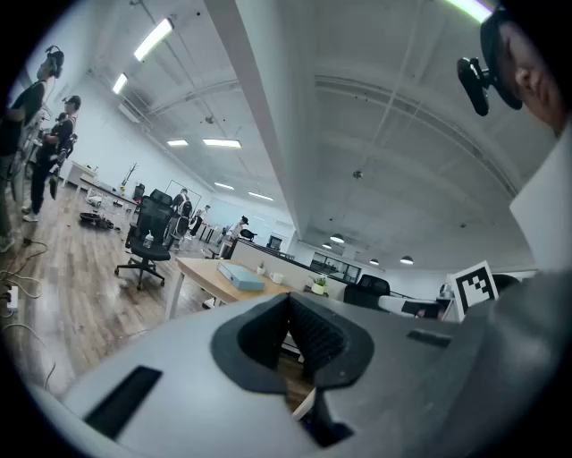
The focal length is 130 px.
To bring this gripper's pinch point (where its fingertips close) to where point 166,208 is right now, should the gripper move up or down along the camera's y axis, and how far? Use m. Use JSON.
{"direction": "up", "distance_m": 0.316}

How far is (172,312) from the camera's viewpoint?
2.263 feet

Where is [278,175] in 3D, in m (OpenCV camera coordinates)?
(-0.136, -0.827, 2.095)

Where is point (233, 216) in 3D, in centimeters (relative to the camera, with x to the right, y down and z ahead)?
(-241.4, -49.4, 587.1)

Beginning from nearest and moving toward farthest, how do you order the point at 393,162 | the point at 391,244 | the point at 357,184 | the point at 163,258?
1. the point at 163,258
2. the point at 393,162
3. the point at 357,184
4. the point at 391,244

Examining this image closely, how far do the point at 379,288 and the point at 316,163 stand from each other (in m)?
3.27

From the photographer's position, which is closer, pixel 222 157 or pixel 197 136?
pixel 197 136

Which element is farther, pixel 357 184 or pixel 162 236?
pixel 357 184

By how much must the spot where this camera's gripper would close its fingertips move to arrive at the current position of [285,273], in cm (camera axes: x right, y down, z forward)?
(-2.2, 44.4, 128.4)

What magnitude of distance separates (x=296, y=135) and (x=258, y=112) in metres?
0.82

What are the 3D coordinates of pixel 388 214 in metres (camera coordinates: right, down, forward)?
(3.552, -0.443, 4.057)

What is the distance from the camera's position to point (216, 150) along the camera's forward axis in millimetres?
4248

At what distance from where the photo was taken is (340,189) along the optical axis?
4.05m

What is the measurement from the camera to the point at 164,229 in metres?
1.52

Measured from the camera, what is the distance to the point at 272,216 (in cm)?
604.0

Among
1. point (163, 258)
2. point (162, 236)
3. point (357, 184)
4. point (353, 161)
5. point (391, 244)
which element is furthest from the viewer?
point (391, 244)

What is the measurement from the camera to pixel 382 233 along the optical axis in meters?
5.23

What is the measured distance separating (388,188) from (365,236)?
3625 millimetres

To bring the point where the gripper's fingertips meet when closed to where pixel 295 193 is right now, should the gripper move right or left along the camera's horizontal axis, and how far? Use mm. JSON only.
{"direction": "right", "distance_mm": 173}

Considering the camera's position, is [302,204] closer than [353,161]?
No

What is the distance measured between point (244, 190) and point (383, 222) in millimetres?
6226

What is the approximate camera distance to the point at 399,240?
4964 mm

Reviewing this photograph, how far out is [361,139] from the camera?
7.341 ft

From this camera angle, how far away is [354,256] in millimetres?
6319

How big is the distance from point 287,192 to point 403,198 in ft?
10.94

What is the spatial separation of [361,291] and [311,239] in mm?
5440

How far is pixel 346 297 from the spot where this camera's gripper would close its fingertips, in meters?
1.36
